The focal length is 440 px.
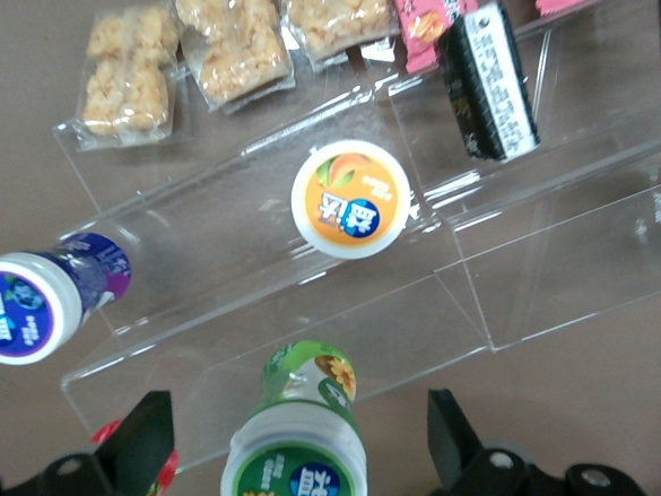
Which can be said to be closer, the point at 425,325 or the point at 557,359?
the point at 425,325

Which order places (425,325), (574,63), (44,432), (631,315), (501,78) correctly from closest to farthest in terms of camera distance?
1. (501,78)
2. (425,325)
3. (574,63)
4. (631,315)
5. (44,432)

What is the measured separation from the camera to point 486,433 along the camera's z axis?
0.41 meters

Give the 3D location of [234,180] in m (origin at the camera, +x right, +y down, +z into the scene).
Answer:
(-0.080, -0.057, 0.363)

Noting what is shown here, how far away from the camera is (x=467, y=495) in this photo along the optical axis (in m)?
0.08

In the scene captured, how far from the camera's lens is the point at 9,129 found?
360 millimetres

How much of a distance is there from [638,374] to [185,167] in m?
0.44

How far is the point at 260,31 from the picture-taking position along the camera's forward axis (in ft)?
0.96

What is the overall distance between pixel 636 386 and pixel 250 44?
1.446 ft

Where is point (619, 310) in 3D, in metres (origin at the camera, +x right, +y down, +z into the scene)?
(0.256, 0.055, 0.381)

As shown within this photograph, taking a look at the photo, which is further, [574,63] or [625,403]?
[625,403]

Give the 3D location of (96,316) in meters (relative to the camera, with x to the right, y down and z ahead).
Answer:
(-0.212, 0.063, 0.393)

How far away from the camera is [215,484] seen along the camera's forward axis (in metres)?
0.43

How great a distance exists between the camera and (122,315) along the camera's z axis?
0.39 meters

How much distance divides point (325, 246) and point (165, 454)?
10.7cm

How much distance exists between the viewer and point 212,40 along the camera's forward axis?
1.011 ft

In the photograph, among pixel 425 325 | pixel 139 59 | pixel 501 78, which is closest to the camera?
pixel 501 78

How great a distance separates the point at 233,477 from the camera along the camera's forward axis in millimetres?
158

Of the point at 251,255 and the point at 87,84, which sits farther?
the point at 251,255

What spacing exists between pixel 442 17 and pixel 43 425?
495mm

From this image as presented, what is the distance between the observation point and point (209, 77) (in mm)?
301

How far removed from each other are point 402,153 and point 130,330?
287 millimetres

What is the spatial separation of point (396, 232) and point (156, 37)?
240mm
